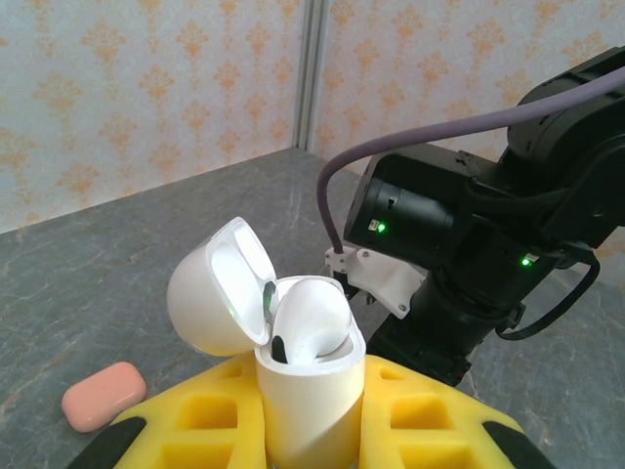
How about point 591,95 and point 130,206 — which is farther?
point 130,206

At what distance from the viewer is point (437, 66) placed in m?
0.667

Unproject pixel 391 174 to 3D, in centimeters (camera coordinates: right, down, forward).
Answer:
(4.6, -3.4, 21.3)

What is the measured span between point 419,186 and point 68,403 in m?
0.313

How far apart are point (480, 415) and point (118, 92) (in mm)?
640

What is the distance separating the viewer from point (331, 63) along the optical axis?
80.5 centimetres

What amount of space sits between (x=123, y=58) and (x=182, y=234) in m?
0.270

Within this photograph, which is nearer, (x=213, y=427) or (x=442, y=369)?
(x=213, y=427)

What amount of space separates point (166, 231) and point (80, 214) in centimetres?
13.4

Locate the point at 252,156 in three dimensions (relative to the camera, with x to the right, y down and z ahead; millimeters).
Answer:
(-120, -170, 832)

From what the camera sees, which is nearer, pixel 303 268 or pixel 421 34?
pixel 303 268

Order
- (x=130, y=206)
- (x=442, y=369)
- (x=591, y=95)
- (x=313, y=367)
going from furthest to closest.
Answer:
(x=130, y=206), (x=442, y=369), (x=591, y=95), (x=313, y=367)

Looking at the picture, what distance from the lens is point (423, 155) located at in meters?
0.212

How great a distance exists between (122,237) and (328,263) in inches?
13.53

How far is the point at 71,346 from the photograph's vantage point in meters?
0.371

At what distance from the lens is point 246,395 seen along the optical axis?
0.069m

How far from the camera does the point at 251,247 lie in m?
0.097

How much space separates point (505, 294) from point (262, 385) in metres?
0.206

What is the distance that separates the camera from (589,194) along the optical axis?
0.172 meters

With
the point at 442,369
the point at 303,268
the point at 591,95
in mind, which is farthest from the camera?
the point at 303,268

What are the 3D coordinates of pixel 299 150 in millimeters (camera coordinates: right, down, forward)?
(-19, -189, 860)

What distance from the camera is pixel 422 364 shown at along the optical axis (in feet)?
0.861

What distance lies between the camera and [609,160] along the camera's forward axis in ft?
0.532
